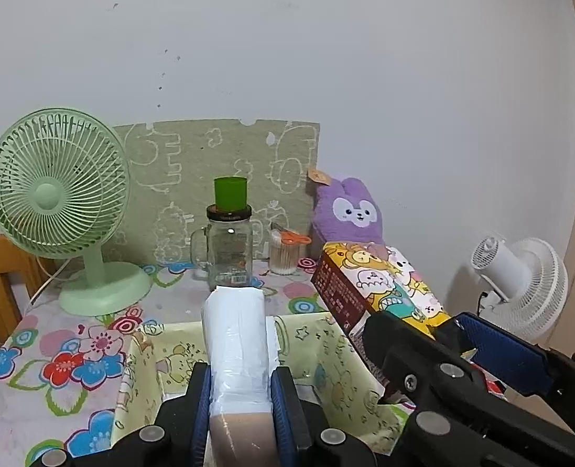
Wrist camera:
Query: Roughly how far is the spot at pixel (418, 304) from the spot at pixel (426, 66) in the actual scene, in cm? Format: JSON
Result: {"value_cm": 69.4}
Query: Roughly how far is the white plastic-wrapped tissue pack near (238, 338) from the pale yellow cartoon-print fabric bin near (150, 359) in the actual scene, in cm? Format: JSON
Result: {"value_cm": 19.5}
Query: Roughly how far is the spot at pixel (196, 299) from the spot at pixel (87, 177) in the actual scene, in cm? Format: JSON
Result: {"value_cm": 26.3}
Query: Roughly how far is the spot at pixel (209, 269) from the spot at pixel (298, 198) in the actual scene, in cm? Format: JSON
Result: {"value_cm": 24.2}
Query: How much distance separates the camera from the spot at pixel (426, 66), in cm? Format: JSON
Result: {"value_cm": 61.7}
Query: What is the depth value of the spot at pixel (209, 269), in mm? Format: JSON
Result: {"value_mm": 508}
